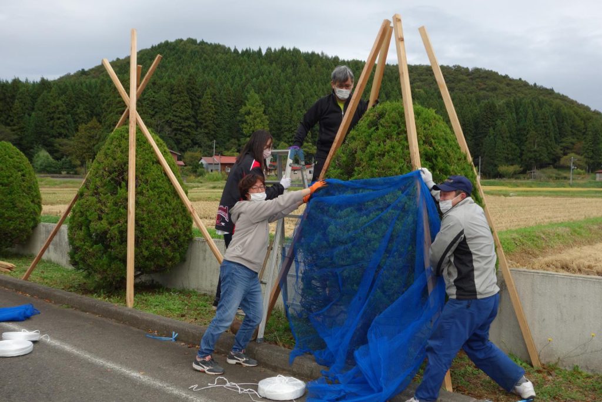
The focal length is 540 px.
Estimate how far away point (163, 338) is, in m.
6.414
